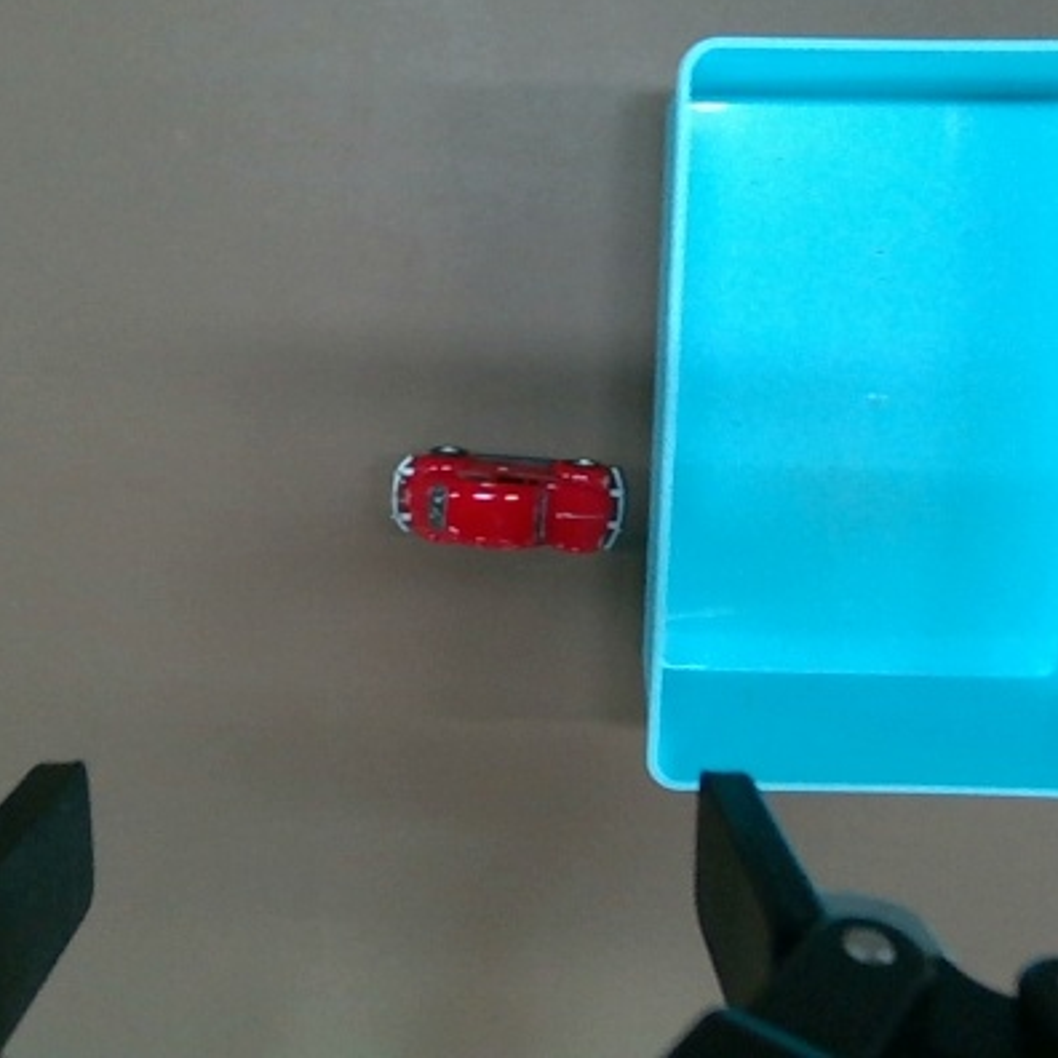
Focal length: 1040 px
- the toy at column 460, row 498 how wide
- approx. 4.4 cm
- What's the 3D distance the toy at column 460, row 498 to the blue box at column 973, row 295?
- approx. 27.0 cm
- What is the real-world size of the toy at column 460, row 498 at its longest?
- approx. 11.7 cm
